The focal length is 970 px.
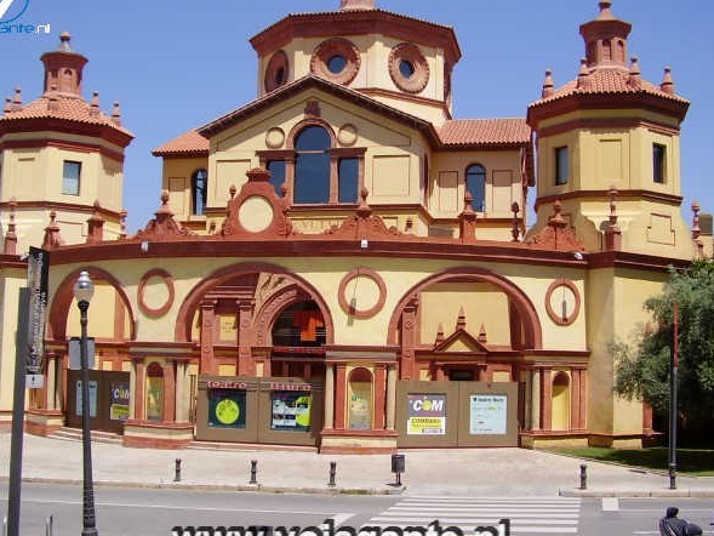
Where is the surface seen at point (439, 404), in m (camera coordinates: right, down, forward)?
(2.88, 4.76, 34.14)

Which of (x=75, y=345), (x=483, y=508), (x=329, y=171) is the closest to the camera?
(x=75, y=345)

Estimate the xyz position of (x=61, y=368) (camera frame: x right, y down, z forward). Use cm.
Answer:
(-1232, 417, 4038)

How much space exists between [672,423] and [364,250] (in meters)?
11.6

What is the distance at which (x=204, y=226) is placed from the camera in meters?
47.5

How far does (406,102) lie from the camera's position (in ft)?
153

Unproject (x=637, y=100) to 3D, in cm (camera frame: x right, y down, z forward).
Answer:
(1096, -658, 3820)

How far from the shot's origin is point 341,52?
46308 mm

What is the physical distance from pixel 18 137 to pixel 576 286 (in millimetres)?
26333

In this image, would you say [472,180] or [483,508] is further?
[472,180]

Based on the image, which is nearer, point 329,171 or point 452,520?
point 452,520

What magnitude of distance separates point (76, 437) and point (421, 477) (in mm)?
15487

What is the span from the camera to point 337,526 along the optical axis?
1986cm

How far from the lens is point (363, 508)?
22988 millimetres

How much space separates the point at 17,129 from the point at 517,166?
2340 cm

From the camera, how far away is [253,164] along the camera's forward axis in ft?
141

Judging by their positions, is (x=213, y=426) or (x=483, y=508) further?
(x=213, y=426)

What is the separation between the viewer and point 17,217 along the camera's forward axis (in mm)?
44537

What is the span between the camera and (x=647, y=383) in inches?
1215

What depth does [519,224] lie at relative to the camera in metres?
43.7

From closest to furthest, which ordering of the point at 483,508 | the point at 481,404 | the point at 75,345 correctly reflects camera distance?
the point at 75,345, the point at 483,508, the point at 481,404

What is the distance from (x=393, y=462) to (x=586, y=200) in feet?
54.3

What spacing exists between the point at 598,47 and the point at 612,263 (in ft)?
35.1
